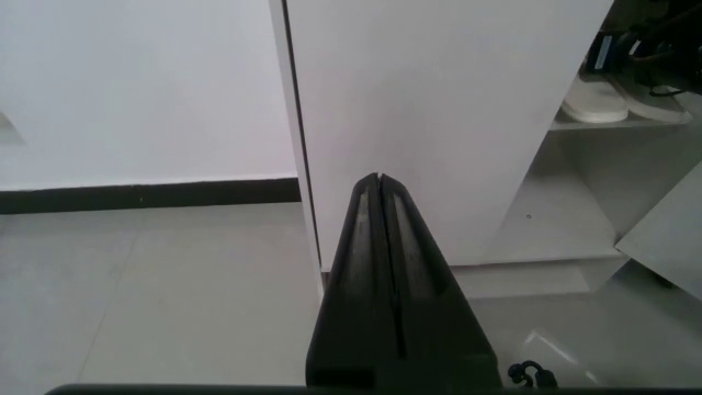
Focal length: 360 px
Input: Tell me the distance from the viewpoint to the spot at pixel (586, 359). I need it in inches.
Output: Close to 21.8 in.
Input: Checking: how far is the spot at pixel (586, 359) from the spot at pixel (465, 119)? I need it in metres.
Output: ~0.485 m
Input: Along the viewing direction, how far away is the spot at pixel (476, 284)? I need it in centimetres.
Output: That's 61.1 cm.
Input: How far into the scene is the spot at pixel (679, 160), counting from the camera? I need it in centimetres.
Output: Looks like 42.3 cm.
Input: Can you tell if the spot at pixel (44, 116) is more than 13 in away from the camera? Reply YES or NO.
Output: YES
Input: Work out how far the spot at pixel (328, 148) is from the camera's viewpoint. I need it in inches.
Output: The depth is 12.7 in.
